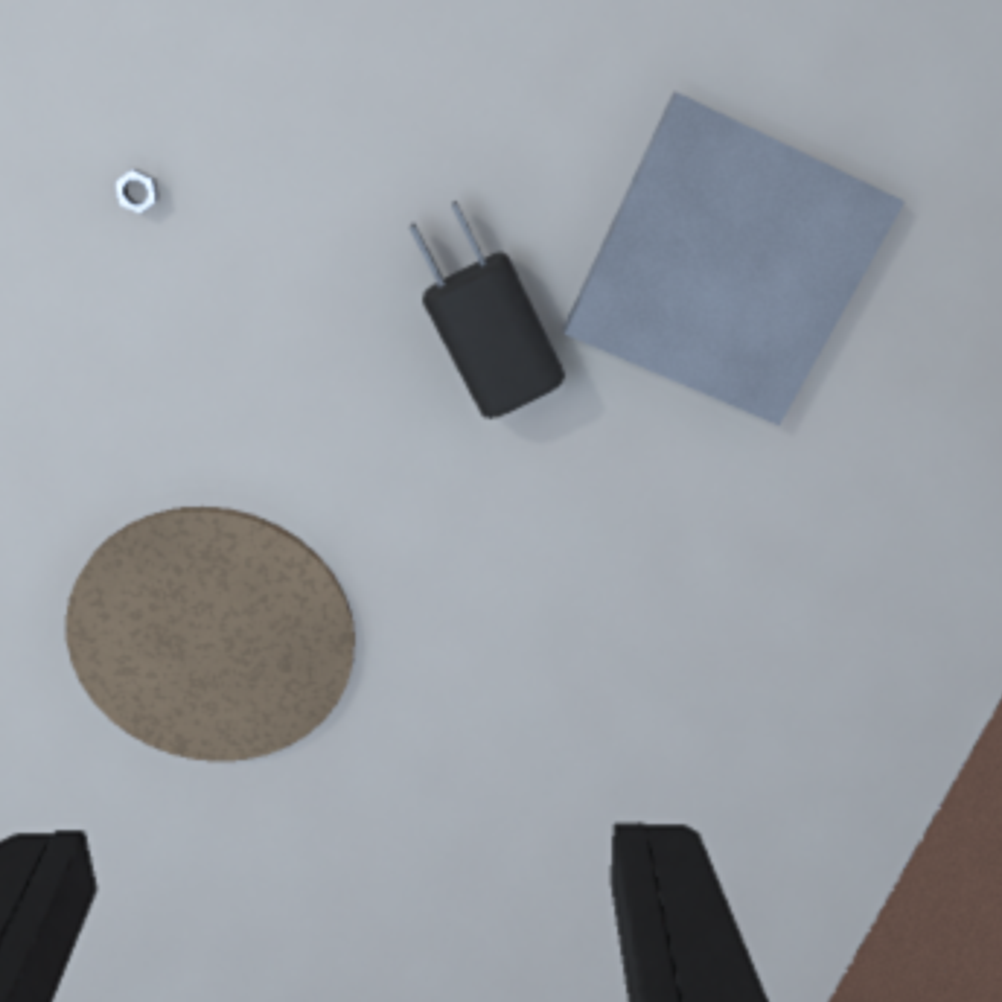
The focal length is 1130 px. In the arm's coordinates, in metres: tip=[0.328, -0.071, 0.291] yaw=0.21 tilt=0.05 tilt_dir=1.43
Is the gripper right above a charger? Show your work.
Charger: at (490, 330)
Where the gripper would land: (424, 251)
Gap right in the picture ≈ 0.019 m
Gap up in the picture ≈ -0.018 m
Picture right, in the arm's axes = (cos(yaw), sin(yaw)) = (cos(0.21), sin(0.21)) = (0.978, 0.208)
Picture up, in the arm's axes = (-sin(yaw), cos(yaw)) = (-0.208, 0.978)
Move = gap right × picture right + gap up × picture up = 0.019 × (0.978, 0.208) + (-0.018) × (-0.208, 0.978) = (0.022, -0.014) m
Target = tip + move = (0.328, -0.071) + (0.022, -0.014) = (0.350, -0.085) m
Distance to move = √(0.022² + (-0.014)²) = 0.026 m
Lined up (within 0.02 m)? 0.026 ≥ 0.02, so no
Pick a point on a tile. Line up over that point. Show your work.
Tile: at (729, 260)
Where the gripper would land: (424, 251)
Gap right in the picture ≈ 0.085 m
Gap up in the picture ≈ -0.003 m
Picture right, in the arm's axes = (cos(yaw), sin(yaw)) = (cos(0.21), sin(0.21)) = (0.978, 0.208)
Picture up, in the arm's axes = (-sin(yaw), cos(yaw)) = (-0.208, 0.978)
Move = gap right × picture right + gap up × picture up = 0.085 × (0.978, 0.208) + (-0.003) × (-0.208, 0.978) = (0.084, 0.015) m
Target = tip + move = (0.328, -0.071) + (0.084, 0.015) = (0.412, -0.056) m
Distance to move = √(0.084² + 0.015²) = 0.085 m
Lined up before moving (within 0.02 m)? 0.085 ≥ 0.02, so no
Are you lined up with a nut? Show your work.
Nut: at (123, 190)
Where the gripper would land: (424, 251)
Gap right in the picture ≈ -0.080 m
Gap up in the picture ≈ 0.018 m
Picture right, in the arm's axes = (cos(yaw), sin(yaw)) = (cos(0.21), sin(0.21)) = (0.978, 0.208)
Picture up, in the arm's axes = (-sin(yaw), cos(yaw)) = (-0.208, 0.978)
Move = gap right × picture right + gap up × picture up = -0.080 × (0.978, 0.208) + 0.018 × (-0.208, 0.978) = (-0.082, 0.001) m
Target = tip + move = (0.328, -0.071) + (-0.082, 0.001) = (0.246, -0.070) m
Distance to move = √((-0.082)² + 0.001²) = 0.082 m
Lined up (within 0.02 m)? 0.082 ≥ 0.02, so no
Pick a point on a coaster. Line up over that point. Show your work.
Coaster: at (211, 633)
Where the gripper would land: (424, 251)
Gap right in the picture ≈ -0.070 m
Gap up in the picture ≈ -0.119 m
Picture right, in the arm's axes = (cos(yaw), sin(yaw)) = (cos(0.21), sin(0.21)) = (0.978, 0.208)
Picture up, in the arm's axes = (-sin(yaw), cos(yaw)) = (-0.208, 0.978)
Move = gap right × picture right + gap up × picture up = -0.070 × (0.978, 0.208) + (-0.119) × (-0.208, 0.978) = (-0.044, -0.131) m
Target = tip + move = (0.328, -0.071) + (-0.044, -0.131) = (0.284, -0.202) m
Distance to move = √((-0.044)² + (-0.131)²) = 0.138 m
Lined up before moving (within 0.02 m)? 0.138 ≥ 0.02, so no
